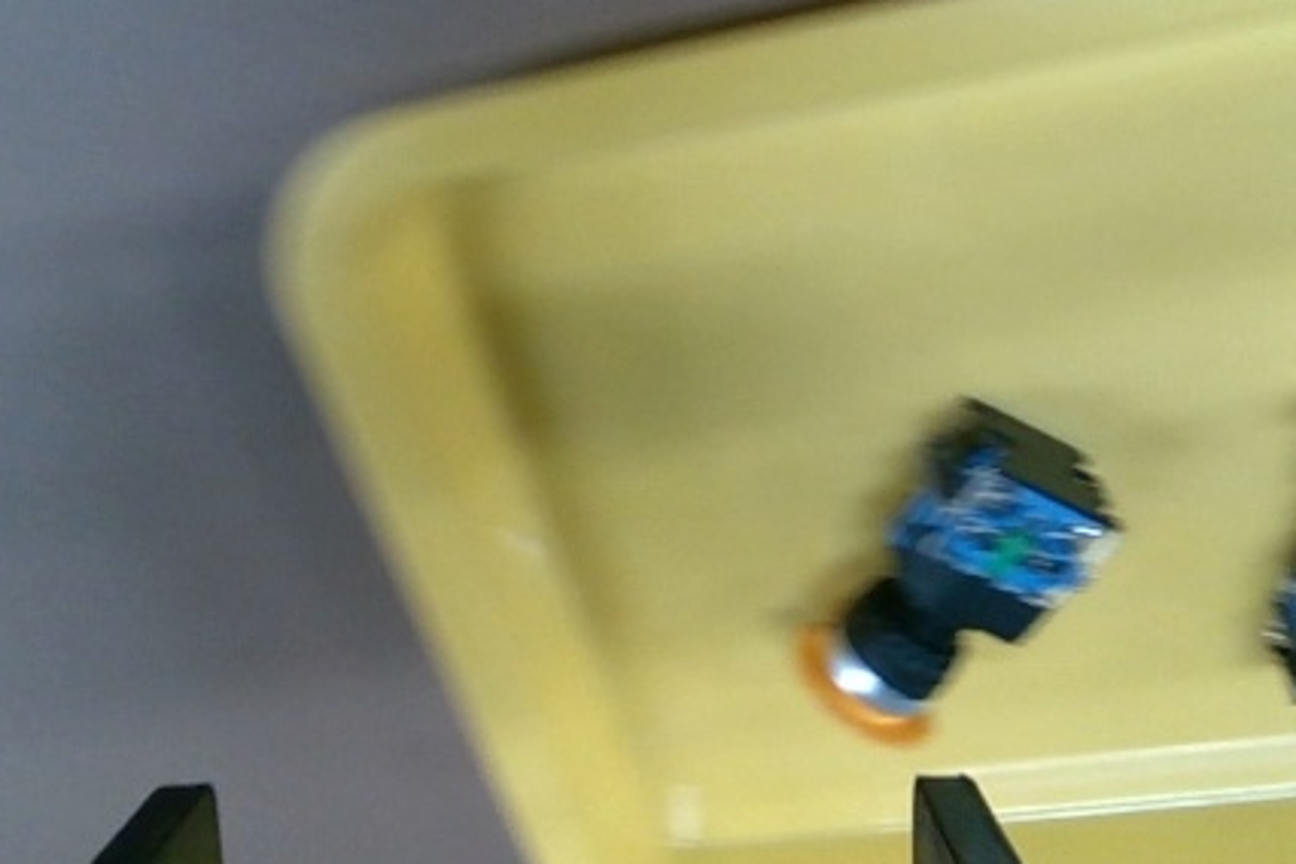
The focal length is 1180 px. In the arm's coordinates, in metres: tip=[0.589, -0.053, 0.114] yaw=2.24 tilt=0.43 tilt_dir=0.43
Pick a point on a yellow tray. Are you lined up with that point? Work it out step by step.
Yellow tray: at (634, 320)
Going straight down, the gripper lands at: (648, 363)
Gap right in the image ≈ -0.003 m
Gap up in the image ≈ 0.011 m
Image right, in the arm's axes = (cos(yaw), sin(yaw)) = (cos(2.24), sin(2.24)) = (-0.620, 0.784)
Image up, in the arm's axes = (-sin(yaw), cos(yaw)) = (-0.784, -0.620)
Move = gap right × image right + gap up × image up = -0.003 × (-0.620, 0.784) + 0.011 × (-0.784, -0.620) = (-0.007, -0.009) m
Goal = tip + move = (0.589, -0.053) + (-0.007, -0.009) = (0.582, -0.062) m
Distance to move = √((-0.007)² + (-0.009)²) = 0.011 m
Lined up (within 0.02 m)? 0.011 < 0.02, so yes
